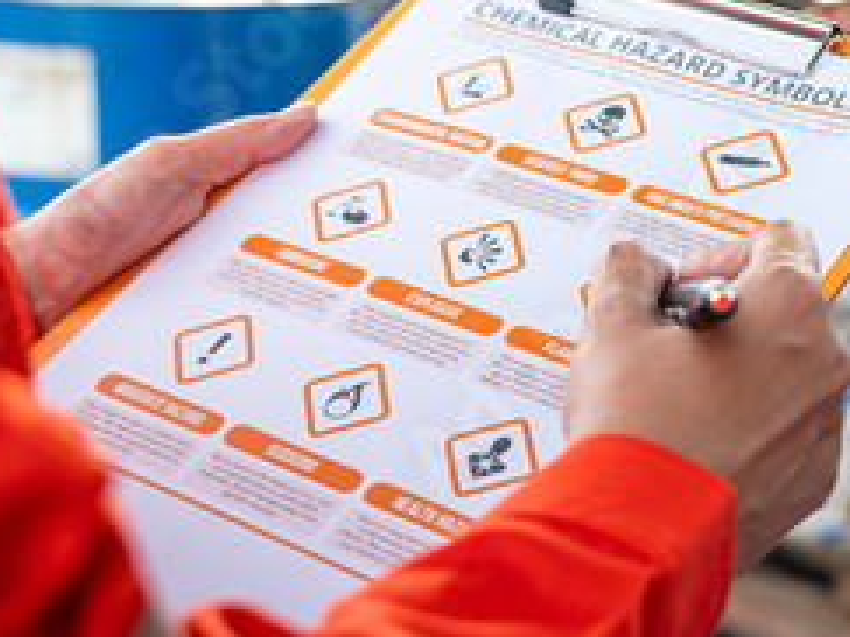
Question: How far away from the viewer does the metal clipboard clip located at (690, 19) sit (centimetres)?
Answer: 102.9 cm.

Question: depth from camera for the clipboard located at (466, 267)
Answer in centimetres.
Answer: 96.6 cm.

